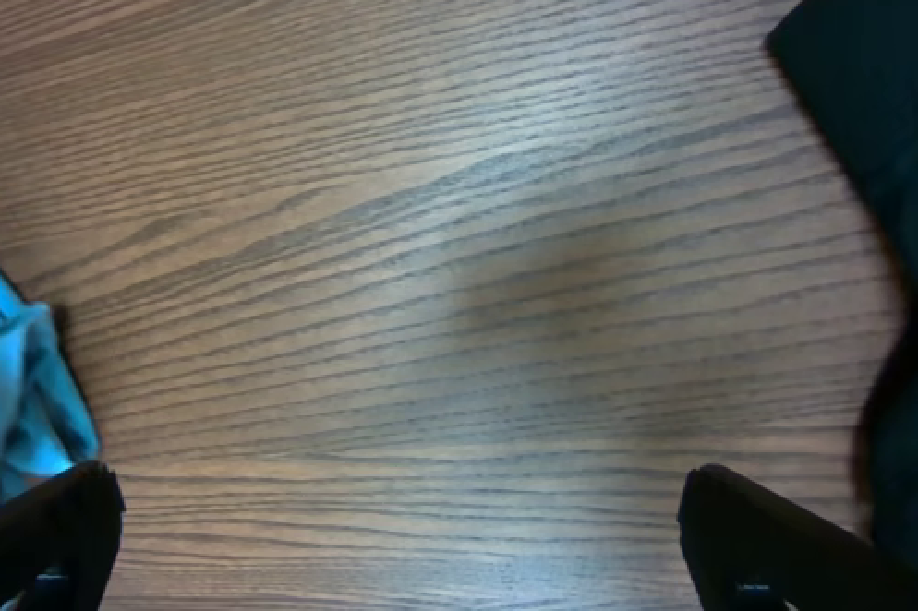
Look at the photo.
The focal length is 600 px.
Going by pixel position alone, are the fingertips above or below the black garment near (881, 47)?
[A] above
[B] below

[B]

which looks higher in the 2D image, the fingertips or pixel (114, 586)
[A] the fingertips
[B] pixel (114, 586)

[A]

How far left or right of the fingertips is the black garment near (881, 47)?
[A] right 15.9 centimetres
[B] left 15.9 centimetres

[A]

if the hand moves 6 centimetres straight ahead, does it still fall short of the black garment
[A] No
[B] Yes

[B]

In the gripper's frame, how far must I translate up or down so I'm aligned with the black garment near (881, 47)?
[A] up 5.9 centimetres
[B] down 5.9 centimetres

[A]

